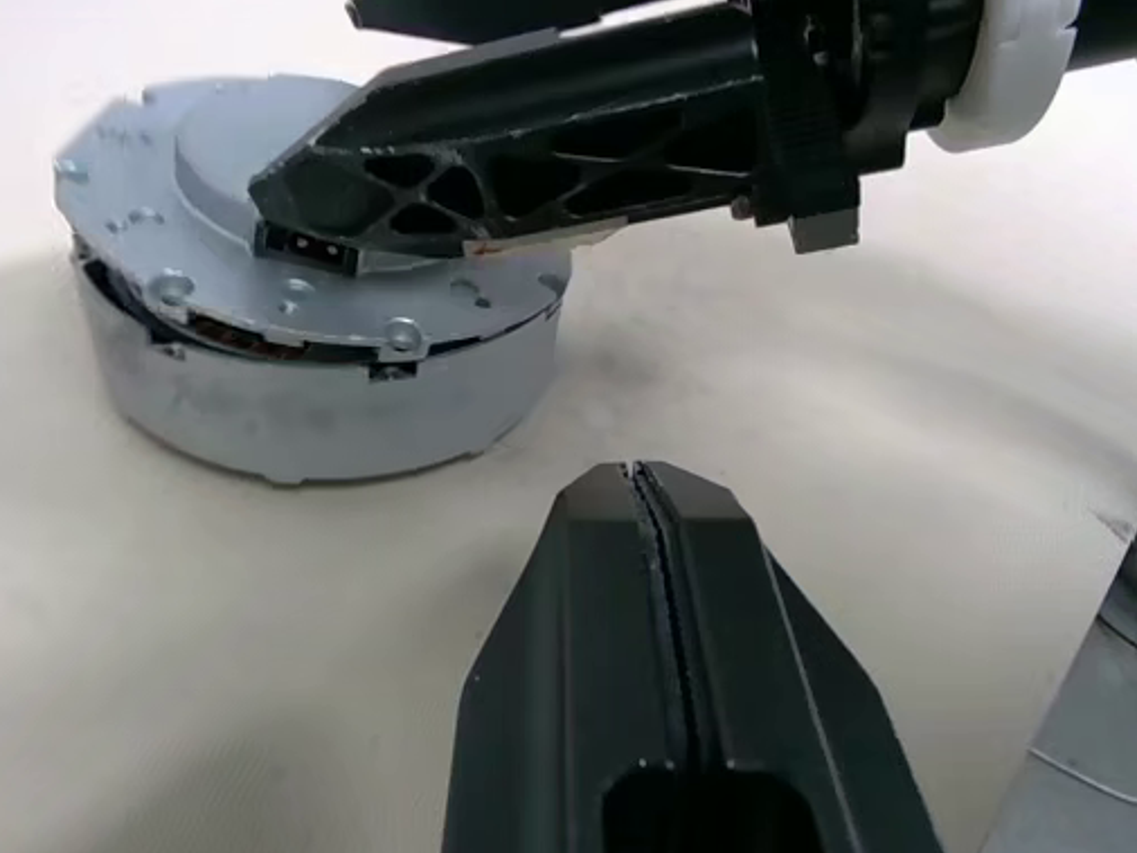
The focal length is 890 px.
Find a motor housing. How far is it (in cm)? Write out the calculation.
Pixel: (298, 381)
Edge pixels: (77, 290), (571, 265)
Apparent span = √((571 − 77)² + (290 − 265)²) = 495 px
Physical span ≈ 8.3 cm
Depth = focal length × physical span / apparent span = 890 × 8.3 / 495 = 14.9 cm
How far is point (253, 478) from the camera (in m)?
0.153
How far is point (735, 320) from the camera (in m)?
0.210
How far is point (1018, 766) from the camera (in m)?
0.136
